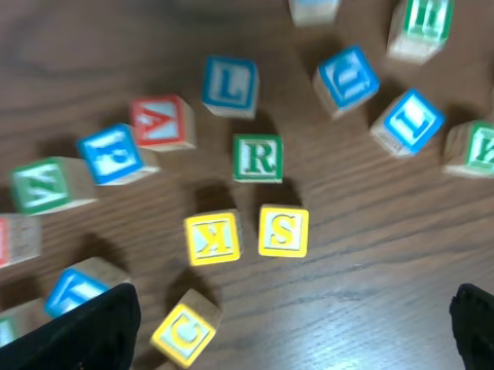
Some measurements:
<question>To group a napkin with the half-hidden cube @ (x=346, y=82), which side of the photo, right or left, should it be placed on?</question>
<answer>Right</answer>
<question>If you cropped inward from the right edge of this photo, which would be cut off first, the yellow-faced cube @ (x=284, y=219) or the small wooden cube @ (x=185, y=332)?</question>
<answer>The yellow-faced cube</answer>
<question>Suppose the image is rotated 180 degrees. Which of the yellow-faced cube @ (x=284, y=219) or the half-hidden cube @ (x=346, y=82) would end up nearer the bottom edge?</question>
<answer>The half-hidden cube</answer>
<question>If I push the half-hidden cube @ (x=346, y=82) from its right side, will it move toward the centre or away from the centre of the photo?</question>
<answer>Toward the centre</answer>
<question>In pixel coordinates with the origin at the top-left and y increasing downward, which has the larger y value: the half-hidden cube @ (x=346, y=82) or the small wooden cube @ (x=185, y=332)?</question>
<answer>The small wooden cube</answer>
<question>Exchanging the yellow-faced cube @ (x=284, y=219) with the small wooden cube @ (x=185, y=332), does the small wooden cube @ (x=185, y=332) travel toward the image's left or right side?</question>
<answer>Right</answer>
